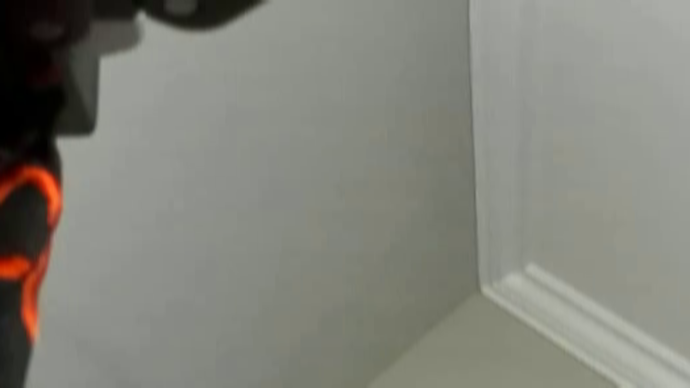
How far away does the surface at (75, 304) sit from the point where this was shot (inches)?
36.5 in.
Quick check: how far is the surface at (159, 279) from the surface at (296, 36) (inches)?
11.4 in.
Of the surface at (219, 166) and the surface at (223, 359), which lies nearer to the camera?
The surface at (219, 166).
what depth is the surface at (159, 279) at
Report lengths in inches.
39.2 in.
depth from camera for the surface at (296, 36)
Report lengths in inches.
38.0 in.
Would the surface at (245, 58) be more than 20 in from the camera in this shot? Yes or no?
Yes.
